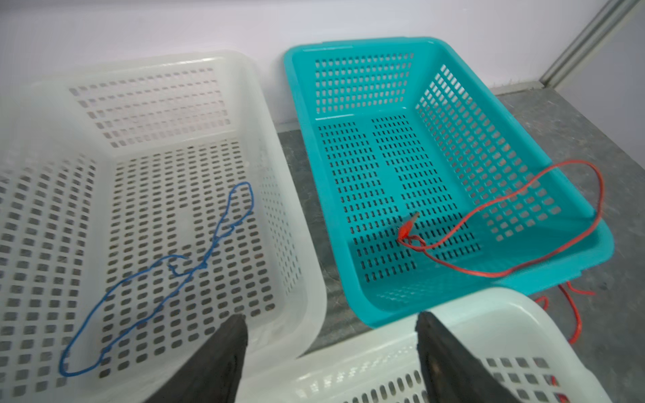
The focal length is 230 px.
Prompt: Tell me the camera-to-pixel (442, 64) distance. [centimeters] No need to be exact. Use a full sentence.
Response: Along the camera's viewing axis, pixel (442, 64) is 35 cm out.

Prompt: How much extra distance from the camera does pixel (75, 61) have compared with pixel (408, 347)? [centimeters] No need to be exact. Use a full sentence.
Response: The front-to-back separation from pixel (408, 347) back to pixel (75, 61) is 11 cm.

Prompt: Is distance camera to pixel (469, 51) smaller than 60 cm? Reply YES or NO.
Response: YES

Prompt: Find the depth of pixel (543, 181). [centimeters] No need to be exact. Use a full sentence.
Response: Pixel (543, 181) lies at roughly 25 cm from the camera.

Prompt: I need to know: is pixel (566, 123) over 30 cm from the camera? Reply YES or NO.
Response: YES

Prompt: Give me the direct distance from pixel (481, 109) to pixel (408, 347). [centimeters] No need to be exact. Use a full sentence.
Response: Measured in 3D, the distance from pixel (481, 109) to pixel (408, 347) is 30 cm.

